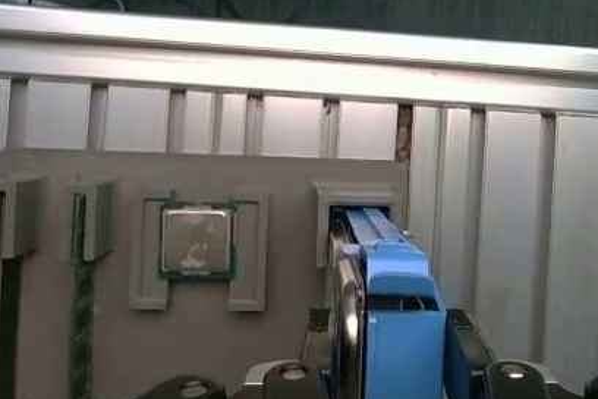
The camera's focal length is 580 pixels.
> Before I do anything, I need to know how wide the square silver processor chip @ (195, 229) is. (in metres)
Approximately 0.034 m.
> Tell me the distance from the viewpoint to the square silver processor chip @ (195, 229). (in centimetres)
Approximately 28.1 cm.
